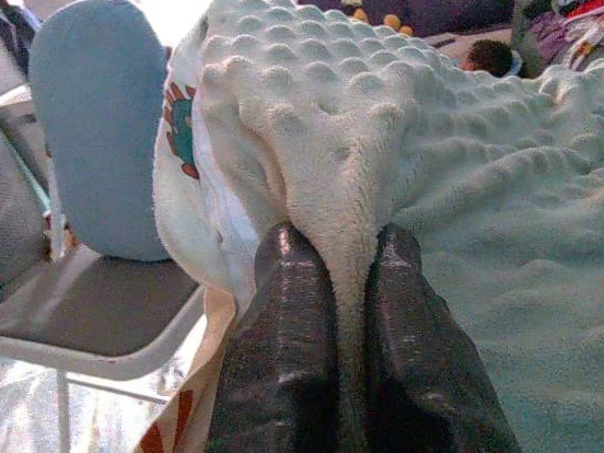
Query: What's the front-to-back distance from the spot at column 138, row 353 to the spot at column 580, row 43, relative to the camera?
Result: 60.1 centimetres.
Query: how far the spot at column 475, row 125 from the spot at column 150, row 33
Result: Approximately 68.6 centimetres.
Query: How far does the camera sit from the spot at column 231, row 30?
Result: It's about 16.6 centimetres away.
